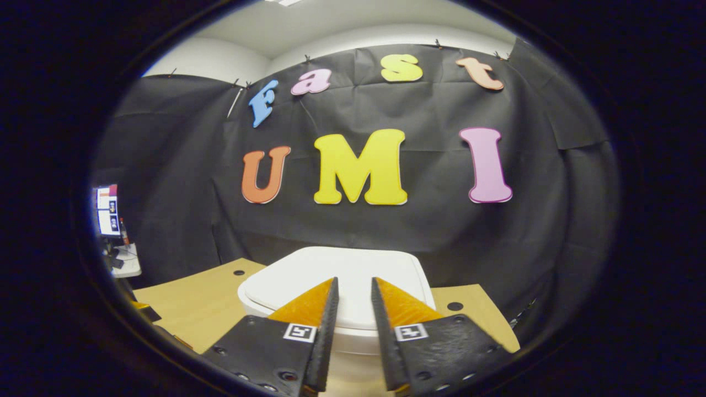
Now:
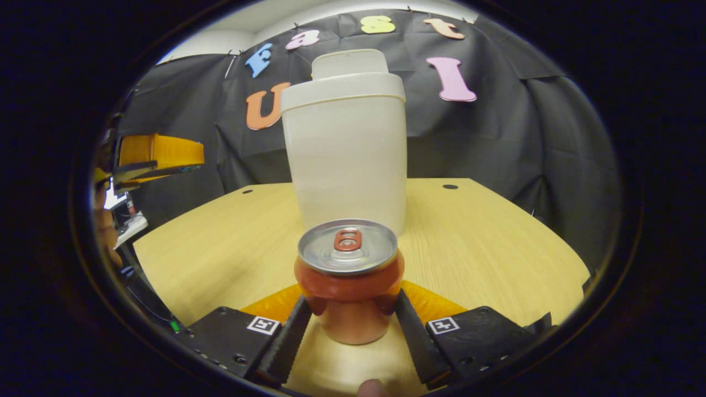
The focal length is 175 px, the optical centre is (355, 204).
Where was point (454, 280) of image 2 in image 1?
out of view
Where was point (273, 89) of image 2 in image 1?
[272, 153]
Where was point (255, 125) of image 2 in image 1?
[250, 196]
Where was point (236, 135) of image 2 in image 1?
[232, 200]
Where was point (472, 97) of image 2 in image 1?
[507, 195]
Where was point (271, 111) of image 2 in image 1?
[268, 183]
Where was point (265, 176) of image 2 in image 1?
[258, 256]
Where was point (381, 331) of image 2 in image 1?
out of view
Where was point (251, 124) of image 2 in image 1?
[246, 194]
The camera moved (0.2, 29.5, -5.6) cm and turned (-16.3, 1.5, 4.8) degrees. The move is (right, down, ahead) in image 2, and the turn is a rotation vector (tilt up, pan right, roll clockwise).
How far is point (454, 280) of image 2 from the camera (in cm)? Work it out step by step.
Same point in image 1: out of view, so can't triangulate
Depth by eye ~ 17.5 cm
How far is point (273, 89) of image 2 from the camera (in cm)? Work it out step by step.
Same point in image 1: (272, 153)
Lens distortion: too large to triangulate
Depth by eye ~ 69.8 cm
